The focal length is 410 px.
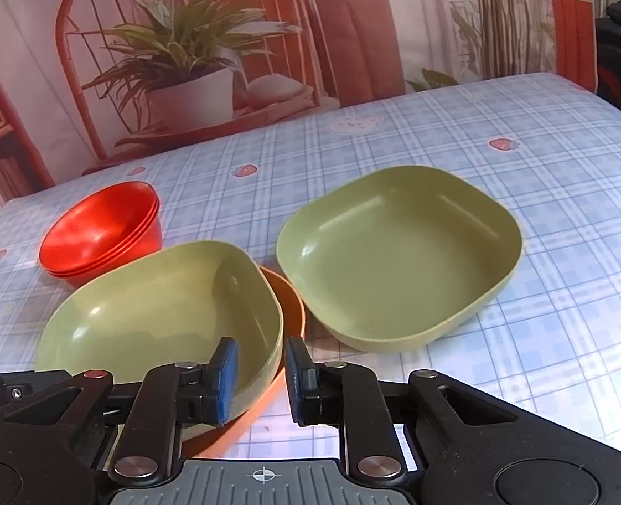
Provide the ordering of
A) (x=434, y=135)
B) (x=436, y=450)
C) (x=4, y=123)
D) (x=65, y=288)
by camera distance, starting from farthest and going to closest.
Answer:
(x=4, y=123)
(x=434, y=135)
(x=65, y=288)
(x=436, y=450)

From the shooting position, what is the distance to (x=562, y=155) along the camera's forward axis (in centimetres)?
33.6

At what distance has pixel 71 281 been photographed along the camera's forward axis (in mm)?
287

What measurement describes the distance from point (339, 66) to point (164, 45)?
0.274m

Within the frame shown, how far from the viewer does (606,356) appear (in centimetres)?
19.1

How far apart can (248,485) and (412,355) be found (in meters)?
0.192

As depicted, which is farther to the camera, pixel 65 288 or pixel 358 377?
pixel 65 288

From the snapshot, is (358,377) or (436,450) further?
(358,377)

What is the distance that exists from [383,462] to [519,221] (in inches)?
11.06

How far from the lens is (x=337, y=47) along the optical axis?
583 mm

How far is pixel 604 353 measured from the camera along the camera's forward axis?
19.4cm

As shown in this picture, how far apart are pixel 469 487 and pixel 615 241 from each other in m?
0.288

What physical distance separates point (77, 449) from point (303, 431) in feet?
0.552

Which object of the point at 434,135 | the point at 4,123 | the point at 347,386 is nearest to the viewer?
the point at 347,386

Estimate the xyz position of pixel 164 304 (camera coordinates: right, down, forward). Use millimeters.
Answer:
(-80, 29, 217)

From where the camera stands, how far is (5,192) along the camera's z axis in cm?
66.9

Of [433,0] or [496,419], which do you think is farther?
[433,0]

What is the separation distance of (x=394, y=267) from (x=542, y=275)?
105 mm

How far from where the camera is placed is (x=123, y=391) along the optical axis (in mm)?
83

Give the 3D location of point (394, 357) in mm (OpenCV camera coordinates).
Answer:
(49, 61, 232)

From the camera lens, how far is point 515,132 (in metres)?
0.383

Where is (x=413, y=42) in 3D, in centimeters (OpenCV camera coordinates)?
(16.9, -32.5, 57.5)

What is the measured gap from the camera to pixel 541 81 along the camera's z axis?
1.538 feet
